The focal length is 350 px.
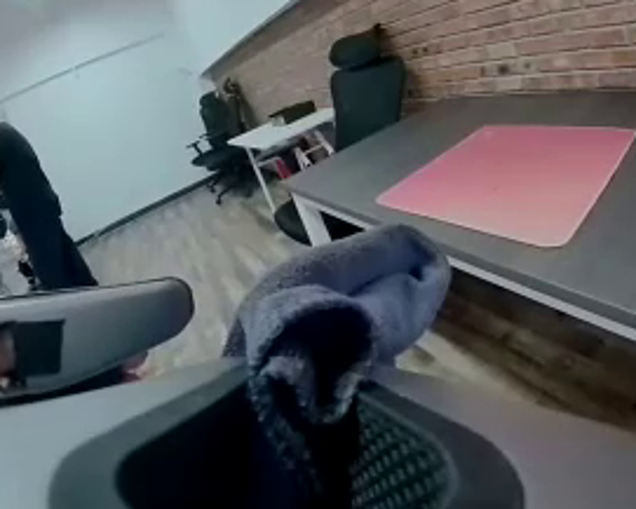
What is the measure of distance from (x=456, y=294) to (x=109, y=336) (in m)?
1.55

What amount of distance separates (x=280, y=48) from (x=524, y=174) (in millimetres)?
2174

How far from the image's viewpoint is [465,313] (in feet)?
4.62

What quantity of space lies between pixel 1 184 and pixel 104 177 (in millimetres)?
2076

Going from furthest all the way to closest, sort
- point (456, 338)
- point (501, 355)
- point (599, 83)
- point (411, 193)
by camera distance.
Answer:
point (456, 338) → point (501, 355) → point (599, 83) → point (411, 193)

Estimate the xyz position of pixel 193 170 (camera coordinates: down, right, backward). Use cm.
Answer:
(-107.0, -162.2, -435.1)

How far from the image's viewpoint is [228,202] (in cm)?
352.1

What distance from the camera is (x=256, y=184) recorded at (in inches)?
146.61

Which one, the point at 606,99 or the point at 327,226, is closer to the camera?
the point at 606,99

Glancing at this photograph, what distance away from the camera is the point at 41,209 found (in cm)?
216.6

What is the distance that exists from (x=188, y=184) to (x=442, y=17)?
12.898 feet

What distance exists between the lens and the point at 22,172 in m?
2.00

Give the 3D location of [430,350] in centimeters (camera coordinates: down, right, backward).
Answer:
(37.1, 42.4, -133.8)

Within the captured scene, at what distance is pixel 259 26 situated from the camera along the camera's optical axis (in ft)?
6.79

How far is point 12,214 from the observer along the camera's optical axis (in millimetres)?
2054

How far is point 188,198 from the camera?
166.48 inches

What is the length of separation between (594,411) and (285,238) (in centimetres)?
194.8

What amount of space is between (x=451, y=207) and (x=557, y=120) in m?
0.45

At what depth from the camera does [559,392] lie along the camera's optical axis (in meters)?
0.99

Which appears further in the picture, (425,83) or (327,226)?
(425,83)

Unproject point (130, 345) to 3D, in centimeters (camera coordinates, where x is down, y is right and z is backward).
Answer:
(3.7, -7.0, -12.6)

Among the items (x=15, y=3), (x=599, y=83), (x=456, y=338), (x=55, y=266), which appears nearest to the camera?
(x=599, y=83)

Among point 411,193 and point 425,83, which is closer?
point 411,193
